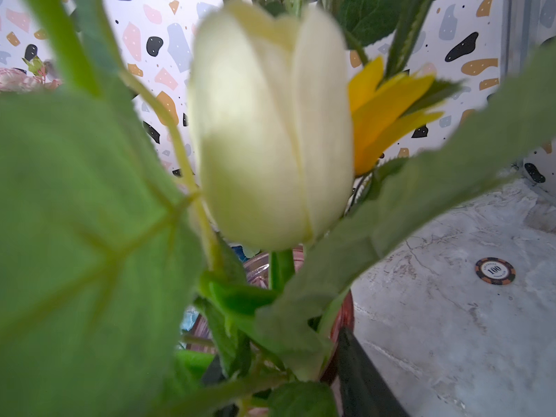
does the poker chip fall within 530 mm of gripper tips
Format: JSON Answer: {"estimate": true}
